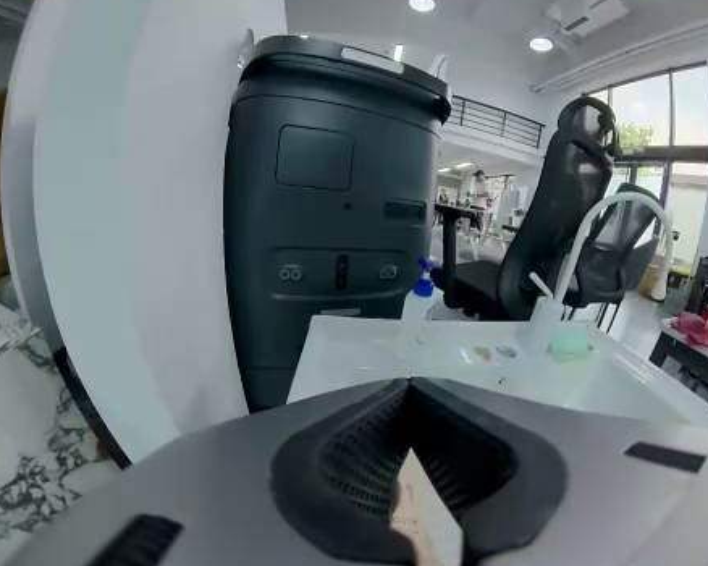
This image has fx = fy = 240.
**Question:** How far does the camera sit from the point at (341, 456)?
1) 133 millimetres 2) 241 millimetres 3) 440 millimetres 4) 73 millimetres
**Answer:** 4

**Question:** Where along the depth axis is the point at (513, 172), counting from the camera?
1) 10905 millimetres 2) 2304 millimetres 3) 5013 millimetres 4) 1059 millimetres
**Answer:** 3

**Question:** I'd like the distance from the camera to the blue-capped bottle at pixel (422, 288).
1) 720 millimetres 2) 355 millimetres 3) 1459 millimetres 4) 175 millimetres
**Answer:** 2

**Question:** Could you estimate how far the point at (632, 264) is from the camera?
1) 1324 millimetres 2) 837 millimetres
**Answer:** 2

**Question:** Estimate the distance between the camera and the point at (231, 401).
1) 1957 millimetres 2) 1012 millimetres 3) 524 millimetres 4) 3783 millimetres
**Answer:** 3

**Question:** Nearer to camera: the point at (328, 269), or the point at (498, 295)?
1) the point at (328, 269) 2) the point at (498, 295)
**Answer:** 1

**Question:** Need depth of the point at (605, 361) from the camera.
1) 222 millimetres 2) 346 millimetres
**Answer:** 2

